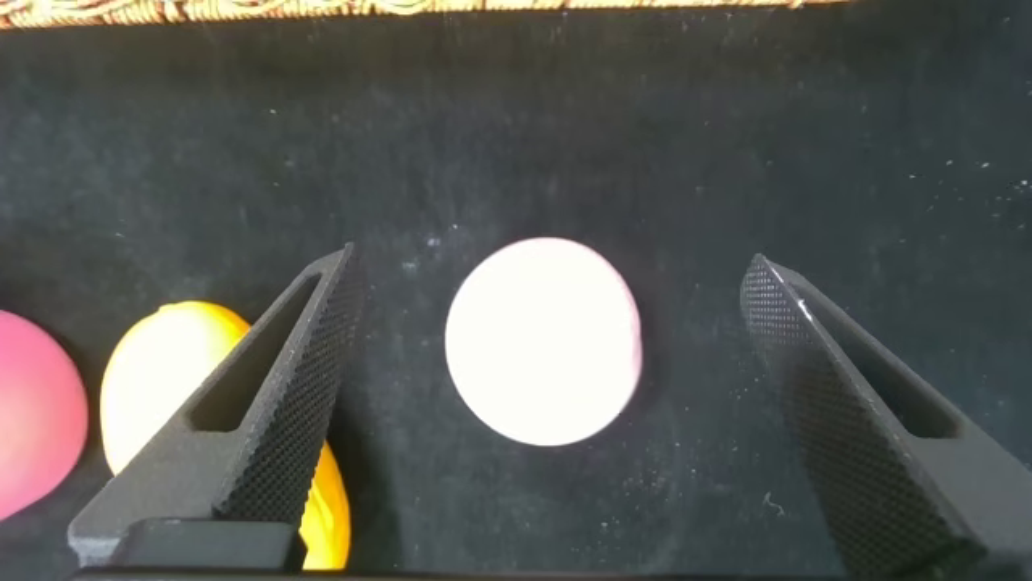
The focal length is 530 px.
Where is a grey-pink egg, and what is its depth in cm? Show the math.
Pixel: (544, 341)
Endpoints: (544, 238), (544, 446)
Size in pixels = 446 - 238 = 208 px
Real size: about 6.5 cm
Distance = focal length * real size / size in pixels = 530 * 6.5 / 208 = 16.6 cm
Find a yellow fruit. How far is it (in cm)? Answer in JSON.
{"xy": [158, 381], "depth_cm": 15.6}
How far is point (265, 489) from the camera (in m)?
0.079
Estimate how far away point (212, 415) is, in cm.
8.3
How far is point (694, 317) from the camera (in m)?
0.200
